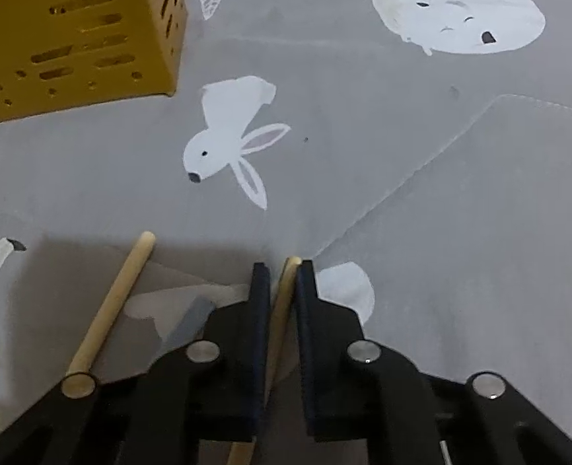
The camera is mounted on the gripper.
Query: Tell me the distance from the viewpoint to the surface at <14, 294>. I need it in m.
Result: 0.128 metres.
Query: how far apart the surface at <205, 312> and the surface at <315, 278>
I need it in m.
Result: 0.037 metres.
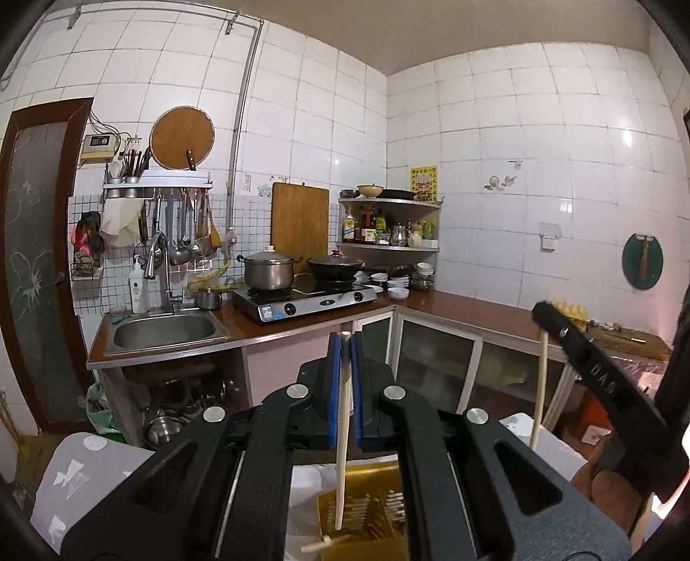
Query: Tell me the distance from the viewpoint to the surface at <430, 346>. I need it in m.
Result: 1.395 metres.
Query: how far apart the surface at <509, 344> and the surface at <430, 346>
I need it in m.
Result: 0.466 metres.
